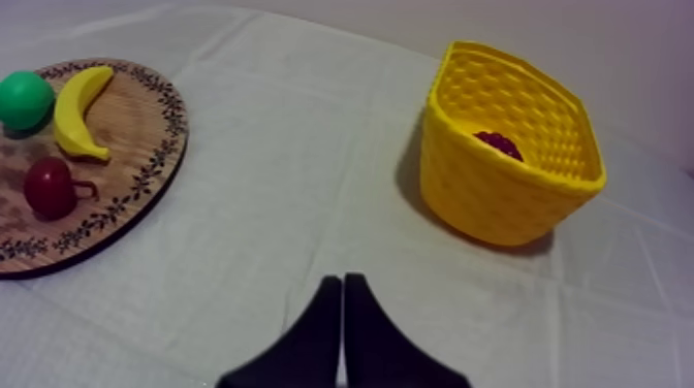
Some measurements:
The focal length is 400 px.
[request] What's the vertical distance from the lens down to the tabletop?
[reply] ~25.8 cm
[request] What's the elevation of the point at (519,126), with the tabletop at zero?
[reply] ~3.1 cm
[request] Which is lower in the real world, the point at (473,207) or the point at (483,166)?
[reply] the point at (473,207)
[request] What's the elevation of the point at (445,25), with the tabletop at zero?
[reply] ~5.7 cm
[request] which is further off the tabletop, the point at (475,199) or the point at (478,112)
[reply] the point at (475,199)
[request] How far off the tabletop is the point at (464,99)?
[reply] ~3.4 cm
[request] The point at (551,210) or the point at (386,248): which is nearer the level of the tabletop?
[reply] the point at (386,248)
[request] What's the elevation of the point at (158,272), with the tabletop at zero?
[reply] ~0.0 cm
